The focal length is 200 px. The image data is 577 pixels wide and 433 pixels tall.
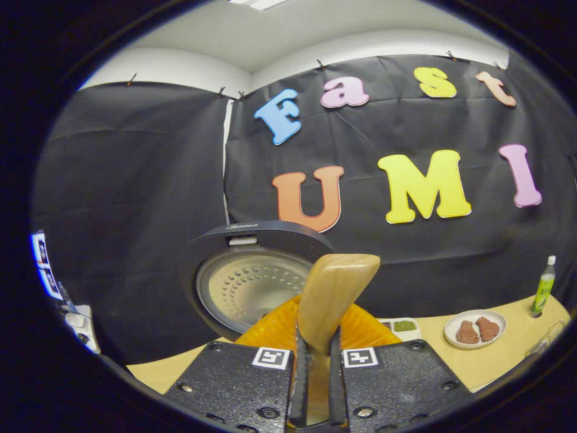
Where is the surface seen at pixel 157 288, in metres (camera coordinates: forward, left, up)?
(0.739, 0.680, -0.395)

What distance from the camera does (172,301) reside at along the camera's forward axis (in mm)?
776

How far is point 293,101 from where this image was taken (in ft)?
2.68

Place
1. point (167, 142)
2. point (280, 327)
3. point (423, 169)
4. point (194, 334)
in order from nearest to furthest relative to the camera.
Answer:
point (280, 327)
point (423, 169)
point (194, 334)
point (167, 142)

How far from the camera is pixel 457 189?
0.51 meters

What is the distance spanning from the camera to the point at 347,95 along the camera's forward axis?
2.323ft

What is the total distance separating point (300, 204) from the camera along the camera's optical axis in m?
0.74

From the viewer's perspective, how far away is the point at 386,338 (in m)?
0.07

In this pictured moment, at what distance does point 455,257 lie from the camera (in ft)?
1.61

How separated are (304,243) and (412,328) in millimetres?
516

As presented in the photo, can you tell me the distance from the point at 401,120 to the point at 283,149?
53.7cm

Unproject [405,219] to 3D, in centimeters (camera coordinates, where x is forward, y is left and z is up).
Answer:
(61.4, -42.5, -0.9)

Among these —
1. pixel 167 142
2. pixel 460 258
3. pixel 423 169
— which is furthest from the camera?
pixel 167 142

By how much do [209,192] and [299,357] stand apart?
0.85 m

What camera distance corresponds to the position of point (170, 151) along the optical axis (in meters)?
0.89

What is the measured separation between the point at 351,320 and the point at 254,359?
2.51 inches

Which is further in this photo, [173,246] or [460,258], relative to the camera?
[173,246]

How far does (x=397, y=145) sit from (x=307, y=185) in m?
0.42

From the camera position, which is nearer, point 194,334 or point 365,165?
point 365,165

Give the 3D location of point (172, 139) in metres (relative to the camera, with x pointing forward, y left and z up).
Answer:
(0.905, 0.713, 0.516)

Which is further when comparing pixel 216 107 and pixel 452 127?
pixel 216 107

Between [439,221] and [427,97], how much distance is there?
2.135 ft

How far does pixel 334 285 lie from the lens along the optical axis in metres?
0.08
